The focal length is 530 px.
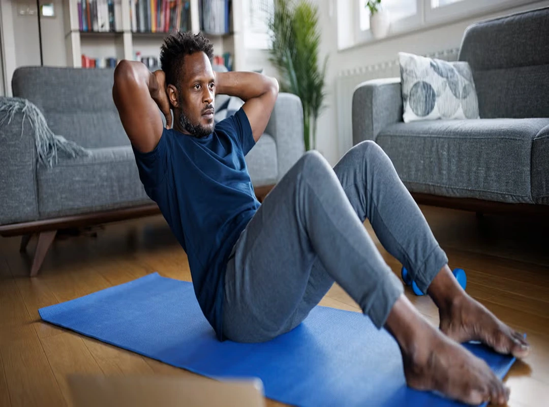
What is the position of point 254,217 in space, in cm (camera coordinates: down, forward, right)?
(3, 107, -4)

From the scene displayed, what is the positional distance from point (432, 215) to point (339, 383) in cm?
201

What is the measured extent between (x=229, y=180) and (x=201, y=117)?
171 mm

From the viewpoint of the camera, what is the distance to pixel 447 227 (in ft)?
8.58

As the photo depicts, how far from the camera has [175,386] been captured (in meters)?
0.62

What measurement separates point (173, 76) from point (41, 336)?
2.73 feet

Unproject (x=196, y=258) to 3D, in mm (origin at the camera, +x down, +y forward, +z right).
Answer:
(126, 1205, -178)

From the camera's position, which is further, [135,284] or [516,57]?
[516,57]

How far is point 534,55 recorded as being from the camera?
2393 mm

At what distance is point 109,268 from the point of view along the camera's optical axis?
2.21 meters

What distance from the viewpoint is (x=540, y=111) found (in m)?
2.31

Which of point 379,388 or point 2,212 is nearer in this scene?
point 379,388

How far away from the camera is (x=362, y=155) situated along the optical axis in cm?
124

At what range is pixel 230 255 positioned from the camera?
1.16 metres

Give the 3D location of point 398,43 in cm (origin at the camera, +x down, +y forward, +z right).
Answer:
(-108, 354, 83)

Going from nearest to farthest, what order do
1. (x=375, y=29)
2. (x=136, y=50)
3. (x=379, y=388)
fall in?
(x=379, y=388) → (x=375, y=29) → (x=136, y=50)

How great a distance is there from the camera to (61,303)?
1.74 meters

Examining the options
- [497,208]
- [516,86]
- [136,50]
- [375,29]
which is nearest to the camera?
[497,208]

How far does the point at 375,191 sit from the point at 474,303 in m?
0.32

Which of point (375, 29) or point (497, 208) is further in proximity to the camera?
point (375, 29)

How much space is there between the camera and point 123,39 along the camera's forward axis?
13.4 ft

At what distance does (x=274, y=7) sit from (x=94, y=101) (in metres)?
1.92

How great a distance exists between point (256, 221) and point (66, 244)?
79.3 inches
